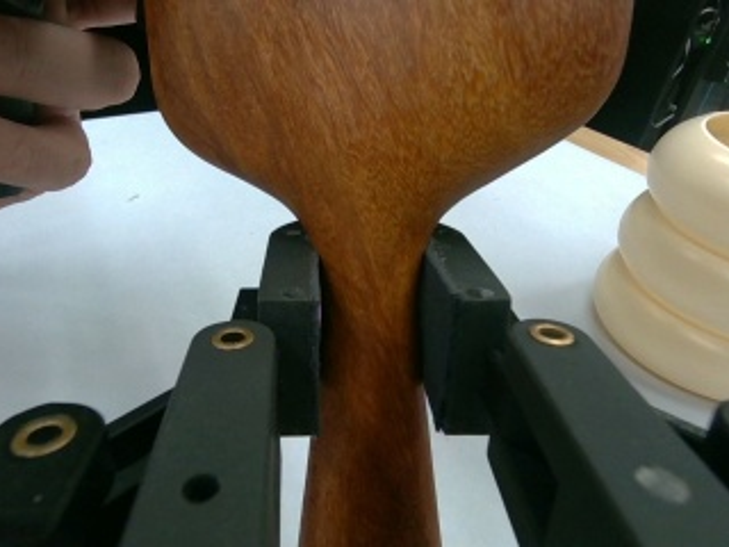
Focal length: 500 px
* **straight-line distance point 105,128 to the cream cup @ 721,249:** 16.5 inches.
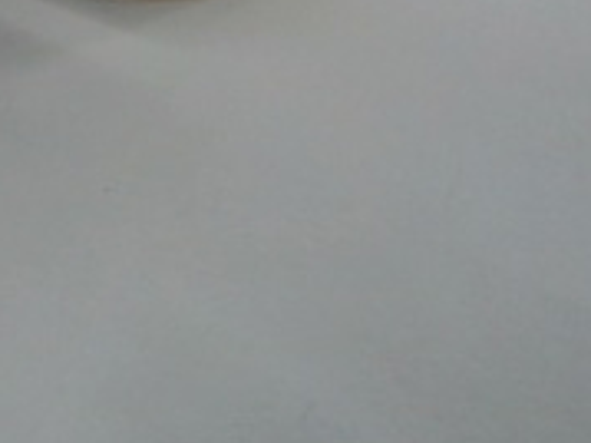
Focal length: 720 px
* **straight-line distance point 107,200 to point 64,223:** 0.6 inches.
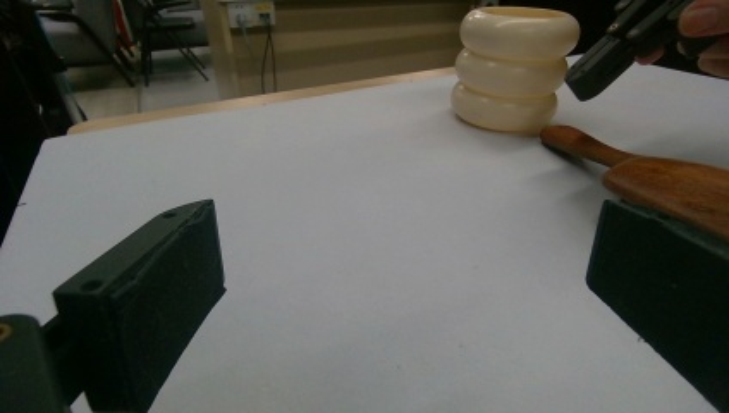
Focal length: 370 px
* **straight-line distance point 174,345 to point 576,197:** 10.7 inches.
